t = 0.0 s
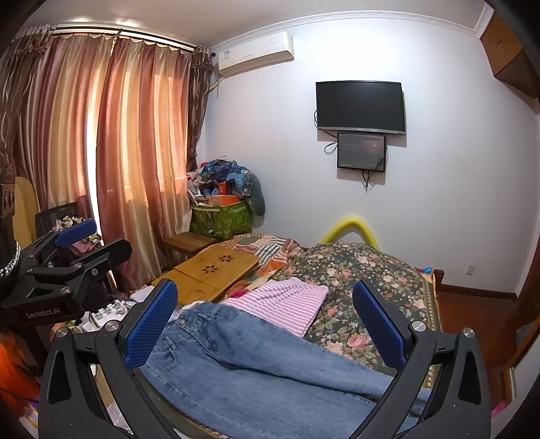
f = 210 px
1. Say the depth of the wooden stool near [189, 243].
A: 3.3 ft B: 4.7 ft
B
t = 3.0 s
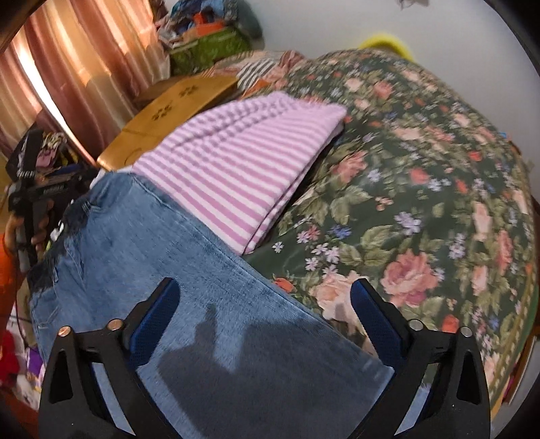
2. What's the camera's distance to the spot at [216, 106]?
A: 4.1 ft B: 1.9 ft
B
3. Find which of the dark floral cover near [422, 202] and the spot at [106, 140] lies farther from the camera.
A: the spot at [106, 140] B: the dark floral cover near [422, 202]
A
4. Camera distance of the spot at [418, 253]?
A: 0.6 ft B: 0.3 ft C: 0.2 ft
A
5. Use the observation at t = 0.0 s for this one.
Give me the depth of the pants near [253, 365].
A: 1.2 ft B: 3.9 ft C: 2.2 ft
A
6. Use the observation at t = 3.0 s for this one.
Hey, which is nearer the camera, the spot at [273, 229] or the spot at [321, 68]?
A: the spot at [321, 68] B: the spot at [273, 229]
B
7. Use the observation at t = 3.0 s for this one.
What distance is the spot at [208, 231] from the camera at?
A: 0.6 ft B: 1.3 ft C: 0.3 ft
A
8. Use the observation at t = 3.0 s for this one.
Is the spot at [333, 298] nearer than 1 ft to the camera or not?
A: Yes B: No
A
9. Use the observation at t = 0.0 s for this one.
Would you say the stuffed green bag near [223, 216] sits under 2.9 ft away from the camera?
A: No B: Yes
A
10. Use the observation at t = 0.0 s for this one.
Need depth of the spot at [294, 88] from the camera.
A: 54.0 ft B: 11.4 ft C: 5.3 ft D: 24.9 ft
C
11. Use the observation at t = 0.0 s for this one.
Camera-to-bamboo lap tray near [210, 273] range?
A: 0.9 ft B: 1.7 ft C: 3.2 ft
C
